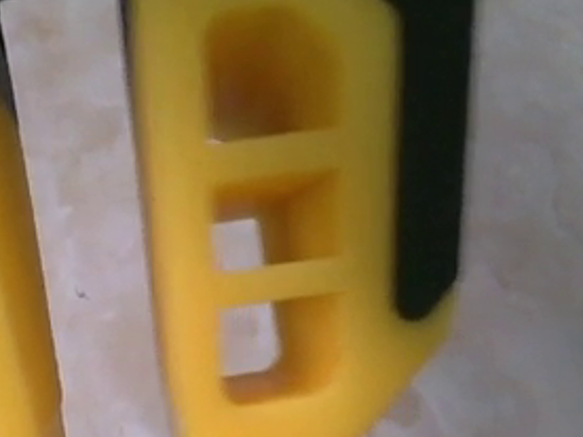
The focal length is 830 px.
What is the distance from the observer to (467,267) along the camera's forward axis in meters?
0.371

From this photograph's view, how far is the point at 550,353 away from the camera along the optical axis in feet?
1.148

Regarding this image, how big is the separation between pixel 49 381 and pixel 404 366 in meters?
0.038

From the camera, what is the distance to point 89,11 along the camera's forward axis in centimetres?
44.6

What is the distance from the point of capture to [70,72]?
41.8 centimetres

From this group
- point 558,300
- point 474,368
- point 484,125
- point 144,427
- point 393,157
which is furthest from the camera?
point 484,125

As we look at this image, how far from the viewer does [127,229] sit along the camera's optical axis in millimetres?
365

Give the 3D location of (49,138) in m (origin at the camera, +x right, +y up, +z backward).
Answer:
(-0.115, 0.039, -0.392)

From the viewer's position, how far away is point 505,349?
0.349 meters

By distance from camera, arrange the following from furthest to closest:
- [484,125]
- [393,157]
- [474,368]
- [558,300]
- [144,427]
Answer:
[484,125] > [558,300] > [474,368] > [144,427] > [393,157]

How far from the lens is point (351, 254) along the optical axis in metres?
0.075

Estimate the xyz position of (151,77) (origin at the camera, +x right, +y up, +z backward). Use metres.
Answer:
(-0.011, 0.011, -0.066)

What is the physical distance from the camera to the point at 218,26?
0.068 metres

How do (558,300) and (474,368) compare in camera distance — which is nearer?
(474,368)

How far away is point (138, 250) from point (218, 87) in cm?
28.5

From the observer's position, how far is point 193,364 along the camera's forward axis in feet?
0.238

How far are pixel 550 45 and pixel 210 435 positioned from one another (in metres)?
0.419

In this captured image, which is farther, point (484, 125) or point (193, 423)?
point (484, 125)

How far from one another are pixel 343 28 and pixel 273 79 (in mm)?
13

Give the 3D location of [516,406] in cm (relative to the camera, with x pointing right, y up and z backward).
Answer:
(8.7, -7.4, -33.4)

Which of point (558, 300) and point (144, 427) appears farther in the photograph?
point (558, 300)

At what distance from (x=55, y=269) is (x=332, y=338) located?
29.0 centimetres
